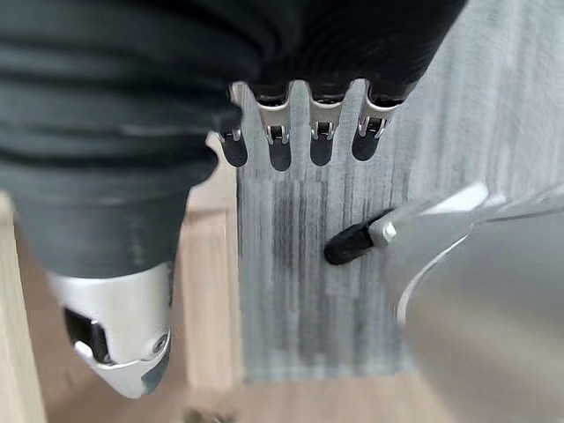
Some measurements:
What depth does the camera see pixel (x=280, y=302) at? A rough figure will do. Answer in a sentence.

Measured from the camera, pixel (x=280, y=302) is 24 inches away.

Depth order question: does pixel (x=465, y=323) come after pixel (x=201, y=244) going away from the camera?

No

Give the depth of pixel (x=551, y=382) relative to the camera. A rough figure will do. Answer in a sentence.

The camera's distance to pixel (x=551, y=382) comes out to 4 inches.

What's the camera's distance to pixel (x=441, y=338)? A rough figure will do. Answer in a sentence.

Pixel (x=441, y=338) appears at a camera distance of 7 inches.

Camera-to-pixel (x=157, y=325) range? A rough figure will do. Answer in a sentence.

From where the picture was taken, pixel (x=157, y=325) is about 3 inches away.

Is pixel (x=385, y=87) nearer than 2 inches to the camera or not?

No

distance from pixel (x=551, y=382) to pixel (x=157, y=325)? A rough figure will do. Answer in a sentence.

Between pixel (x=551, y=382) and pixel (x=157, y=325), the distance is 6 inches.

